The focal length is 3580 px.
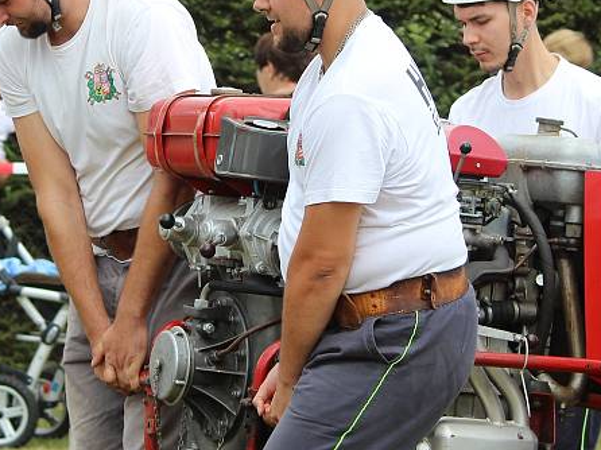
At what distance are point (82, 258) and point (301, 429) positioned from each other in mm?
2432

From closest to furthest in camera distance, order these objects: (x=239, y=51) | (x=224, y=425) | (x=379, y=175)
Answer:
(x=379, y=175) < (x=224, y=425) < (x=239, y=51)

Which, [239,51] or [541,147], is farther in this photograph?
[239,51]

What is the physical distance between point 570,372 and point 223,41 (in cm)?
1163

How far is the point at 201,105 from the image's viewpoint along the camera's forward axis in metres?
9.47

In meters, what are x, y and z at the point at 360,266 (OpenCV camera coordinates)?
(0.14, 0.10, 8.38)

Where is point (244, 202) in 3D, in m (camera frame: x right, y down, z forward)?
(-0.15, -0.06, 9.50)

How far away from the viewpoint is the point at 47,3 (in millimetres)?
10160

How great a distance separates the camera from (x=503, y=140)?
33.2 ft

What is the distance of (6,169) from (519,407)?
33.0ft

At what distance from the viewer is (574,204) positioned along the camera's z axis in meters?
9.85

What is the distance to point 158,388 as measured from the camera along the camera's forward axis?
958 cm

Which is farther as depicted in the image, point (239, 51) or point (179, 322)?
point (239, 51)

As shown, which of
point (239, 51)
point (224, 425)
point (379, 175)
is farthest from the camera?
point (239, 51)

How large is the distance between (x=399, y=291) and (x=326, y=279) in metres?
0.29

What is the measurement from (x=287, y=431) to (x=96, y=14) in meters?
2.29

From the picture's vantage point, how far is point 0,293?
18852 millimetres

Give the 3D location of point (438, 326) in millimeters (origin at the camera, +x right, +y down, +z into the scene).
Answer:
(328, 241, 8488)

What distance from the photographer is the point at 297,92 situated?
880 cm

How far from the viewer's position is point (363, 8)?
867 cm

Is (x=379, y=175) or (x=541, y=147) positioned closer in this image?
(x=379, y=175)

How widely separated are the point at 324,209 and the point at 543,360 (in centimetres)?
136

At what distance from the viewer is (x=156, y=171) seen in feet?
33.3
